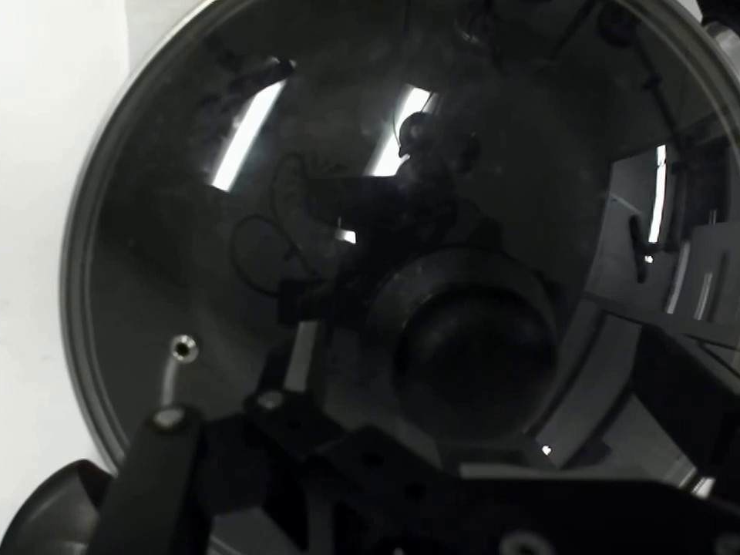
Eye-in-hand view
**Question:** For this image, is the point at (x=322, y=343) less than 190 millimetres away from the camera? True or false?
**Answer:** true

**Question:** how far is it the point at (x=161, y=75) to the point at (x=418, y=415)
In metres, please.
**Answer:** Around 0.138 metres, point to point.

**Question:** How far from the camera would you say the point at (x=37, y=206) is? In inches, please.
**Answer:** Somewhere near 11.1 inches.

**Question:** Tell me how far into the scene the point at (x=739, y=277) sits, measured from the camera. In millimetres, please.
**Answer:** Depth: 210 millimetres.

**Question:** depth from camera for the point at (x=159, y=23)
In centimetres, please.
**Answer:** About 26.8 centimetres from the camera.

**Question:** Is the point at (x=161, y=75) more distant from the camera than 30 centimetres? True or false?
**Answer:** false

